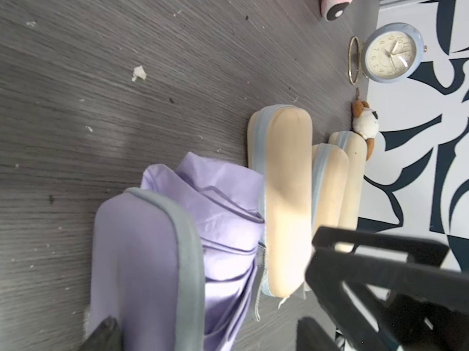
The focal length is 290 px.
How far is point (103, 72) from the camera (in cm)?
16.3
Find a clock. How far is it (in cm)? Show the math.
Pixel: (394, 49)
Opposite edges: (372, 33), (412, 72)
Apparent size = √((412 − 372)² + (72 − 33)²) = 56 px
True size ≈ 8.7 cm
Depth = focal length × true size / apparent size = 290 × 8.7 / 56 = 45.1 cm
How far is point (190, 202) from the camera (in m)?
0.145
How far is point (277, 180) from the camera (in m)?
0.253
